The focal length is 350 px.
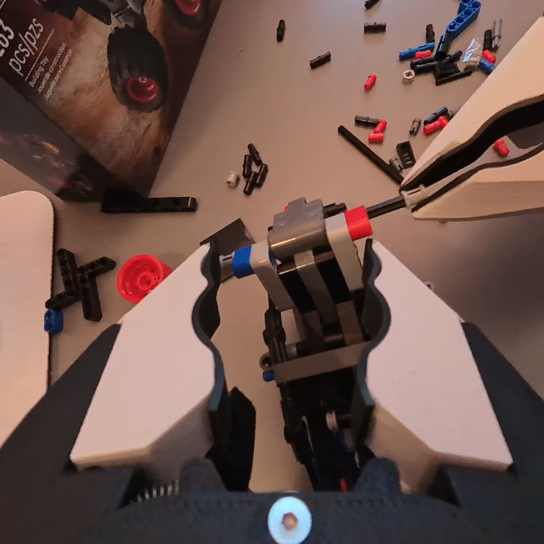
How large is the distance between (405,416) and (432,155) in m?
0.09

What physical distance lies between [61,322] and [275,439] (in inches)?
6.34

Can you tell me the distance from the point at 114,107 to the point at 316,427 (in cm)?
20.8

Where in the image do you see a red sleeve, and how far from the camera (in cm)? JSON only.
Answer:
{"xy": [357, 216], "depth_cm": 12.6}

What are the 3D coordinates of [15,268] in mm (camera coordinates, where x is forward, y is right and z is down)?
(259, -181, -2)

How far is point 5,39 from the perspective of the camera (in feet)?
0.51

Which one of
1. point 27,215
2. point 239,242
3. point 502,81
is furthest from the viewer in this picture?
point 27,215

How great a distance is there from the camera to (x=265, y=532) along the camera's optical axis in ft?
0.16

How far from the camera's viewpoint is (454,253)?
197mm

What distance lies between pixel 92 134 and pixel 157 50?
8.2 centimetres

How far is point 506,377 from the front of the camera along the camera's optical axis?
0.07 metres

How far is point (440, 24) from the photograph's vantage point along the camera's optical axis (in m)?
0.25

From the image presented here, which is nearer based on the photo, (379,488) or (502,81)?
(379,488)

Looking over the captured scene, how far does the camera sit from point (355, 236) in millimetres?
126

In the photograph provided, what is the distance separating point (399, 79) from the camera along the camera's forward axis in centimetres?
24.1

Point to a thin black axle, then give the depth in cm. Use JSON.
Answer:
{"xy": [385, 206], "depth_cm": 13.3}

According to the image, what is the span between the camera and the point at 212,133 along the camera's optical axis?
0.861ft

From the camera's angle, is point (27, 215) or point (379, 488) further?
point (27, 215)

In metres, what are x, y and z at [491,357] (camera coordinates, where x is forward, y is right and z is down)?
(0.077, 0.051, 0.020)
